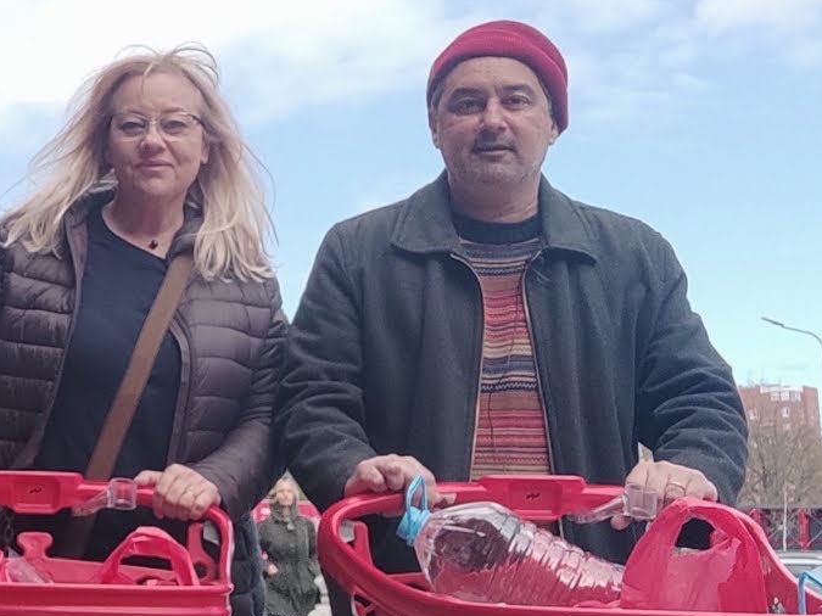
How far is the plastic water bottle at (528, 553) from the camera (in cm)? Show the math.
Edge pixels: (415, 550), (623, 568)
True size: about 22.9 cm
Size in pixels = sqrt((623 - 415)^2 + (568 - 550)^2) = 209 px
Focal length: about 1430 px
Depth = focal length * true size / size in pixels = 1430 * 22.9 / 209 = 156.7 cm
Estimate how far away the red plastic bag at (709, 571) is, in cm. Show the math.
Edge pixels: (623, 572), (793, 579)
True size: about 18.8 cm
Size in pixels = sqrt((793 - 623)^2 + (579 - 572)^2) = 170 px
Depth = focal length * true size / size in pixels = 1430 * 18.8 / 170 = 158.1 cm
